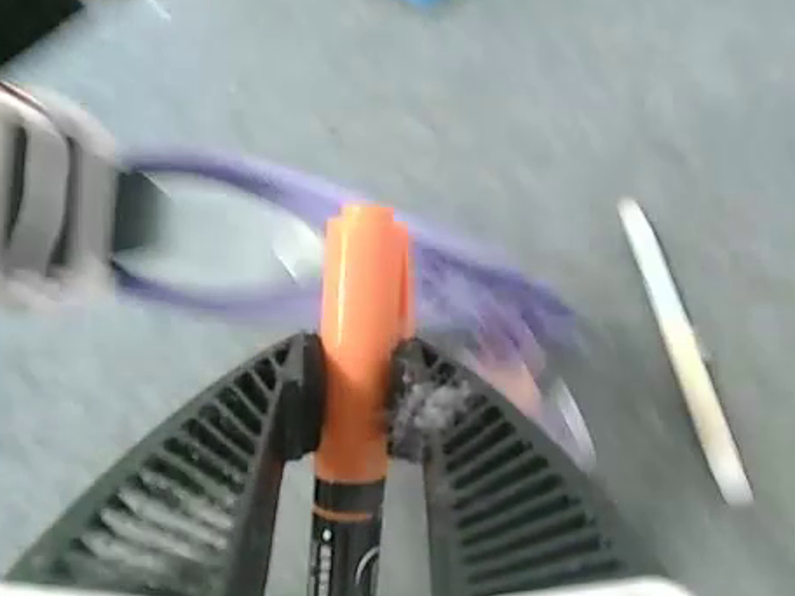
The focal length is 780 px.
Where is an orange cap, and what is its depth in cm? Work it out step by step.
Pixel: (363, 290)
Endpoints: (361, 482), (369, 207)
Span in pixels = √((369 - 361)² + (482 - 207)²) = 275 px
Physical span ≈ 4.5 cm
Distance = focal length × physical span / span in pixels = 780 × 4.5 / 275 = 12.8 cm
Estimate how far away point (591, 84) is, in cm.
48.2
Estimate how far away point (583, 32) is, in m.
0.512
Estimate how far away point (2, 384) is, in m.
0.442
